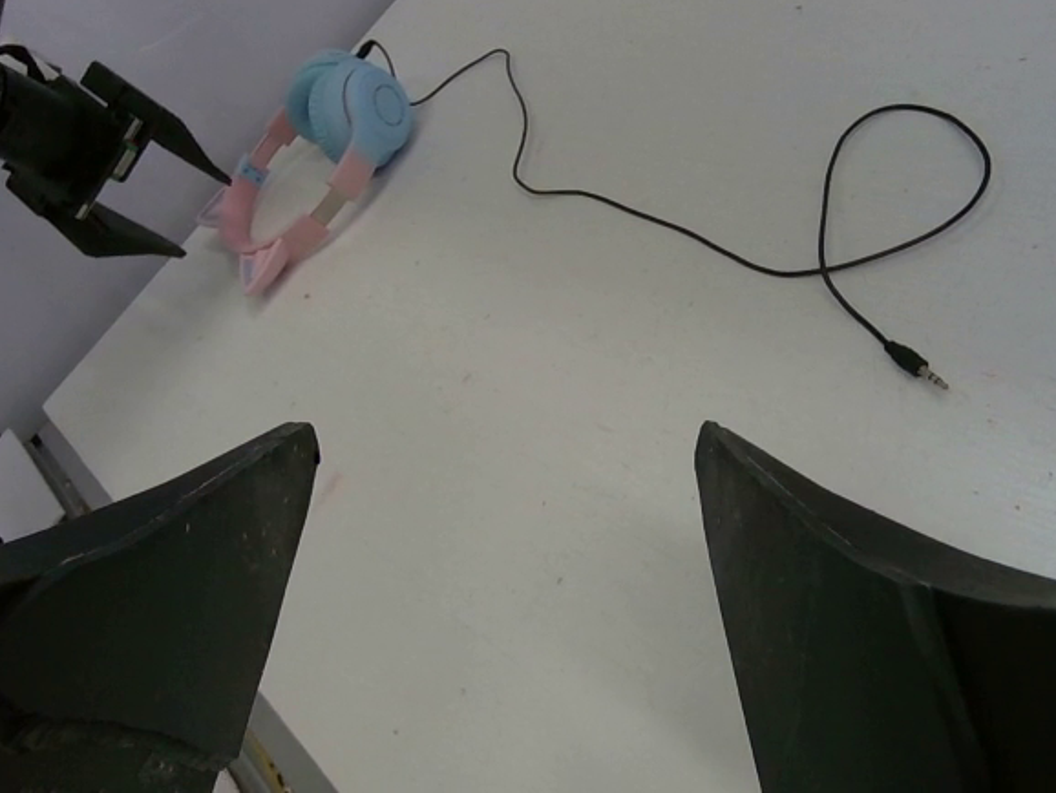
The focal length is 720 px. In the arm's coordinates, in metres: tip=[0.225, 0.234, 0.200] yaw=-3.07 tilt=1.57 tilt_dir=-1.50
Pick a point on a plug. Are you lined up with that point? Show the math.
Plug: pixel (918, 368)
Spot straight below the gripper: (733, 676)
Gap right in the image ~ 0.101 m
Gap up in the image ~ 0.110 m
Image right, in the arm's axes = (cos(yaw), sin(yaw)) = (cos(-3.07), sin(-3.07)) = (-0.997, -0.072)
Image up, in the arm's axes = (-sin(yaw), cos(yaw)) = (0.072, -0.997)
Move = gap right * image right + gap up * image up = 0.101 * (-0.997, -0.072) + 0.110 * (0.072, -0.997) = (-0.093, -0.117) m
Target = tip + move = (0.225, 0.234) + (-0.093, -0.117) = (0.132, 0.117) m
Length of the move = sqrt((-0.093)**2 + (-0.117)**2) = 0.149 m
Lined up (within 0.02 m)? 0.149 >= 0.02, so no
